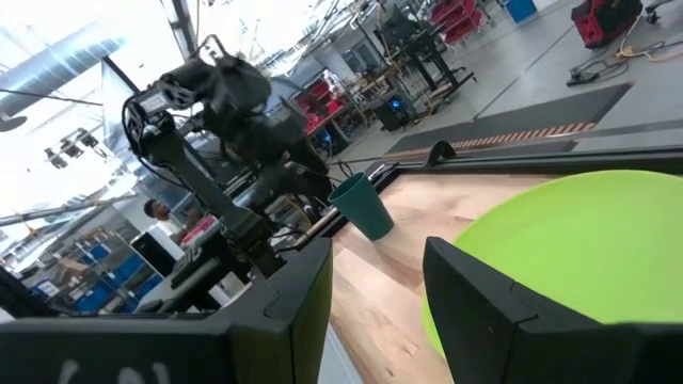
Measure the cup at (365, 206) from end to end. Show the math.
Real size ≈ 12.5 cm
Edge pixels: (342, 183), (390, 231)
Size in pixels = √((390 - 342)² + (231 - 183)²) = 68 px
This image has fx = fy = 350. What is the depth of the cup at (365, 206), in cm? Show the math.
Distance = focal length · real size / size in pixels = 350 · 12.5 / 68 = 64.3 cm
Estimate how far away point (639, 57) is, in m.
2.195
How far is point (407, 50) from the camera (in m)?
4.393
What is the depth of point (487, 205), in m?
0.485
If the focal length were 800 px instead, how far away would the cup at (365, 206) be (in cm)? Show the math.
Distance = focal length · real size / size in pixels = 800 · 12.5 / 68 = 147.1 cm
